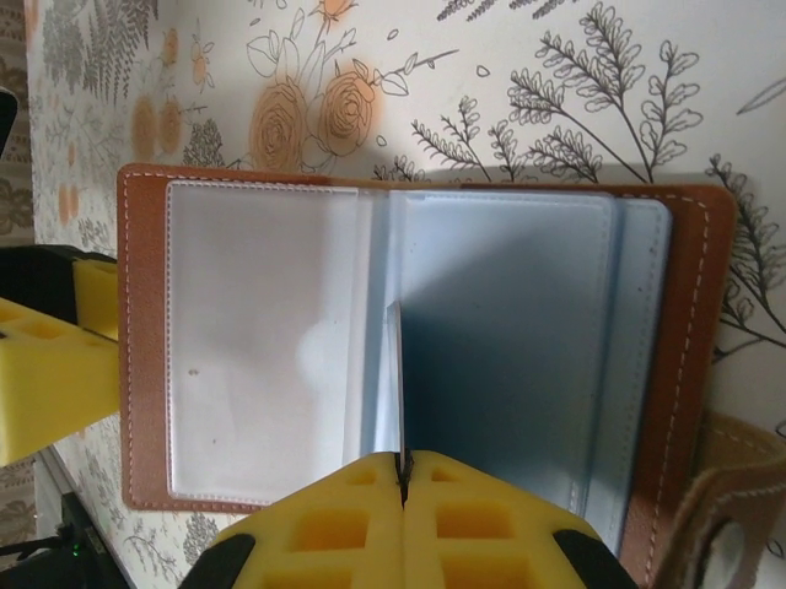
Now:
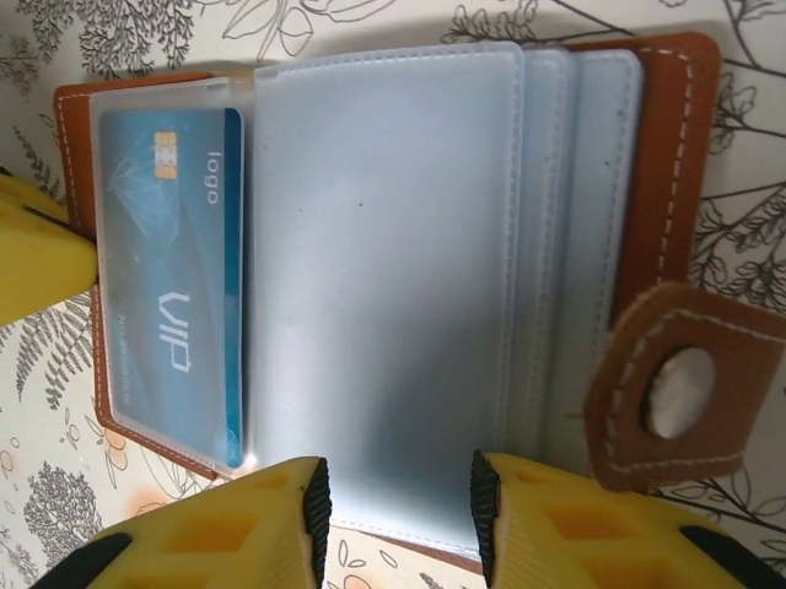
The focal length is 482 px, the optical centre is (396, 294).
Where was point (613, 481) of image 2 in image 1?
on the gripper
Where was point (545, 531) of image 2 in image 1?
on the gripper
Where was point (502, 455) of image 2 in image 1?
on the gripper
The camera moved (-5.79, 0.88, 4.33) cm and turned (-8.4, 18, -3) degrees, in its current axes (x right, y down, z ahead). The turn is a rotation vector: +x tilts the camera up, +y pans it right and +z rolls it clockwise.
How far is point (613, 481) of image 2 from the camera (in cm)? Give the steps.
Same point in image 1: it moves with the camera, so can't triangulate
Depth by eye ≈ 6.9 cm
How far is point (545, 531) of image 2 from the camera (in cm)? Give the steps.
Same point in image 1: it moves with the camera, so can't triangulate
Depth by eye ≈ 6.2 cm
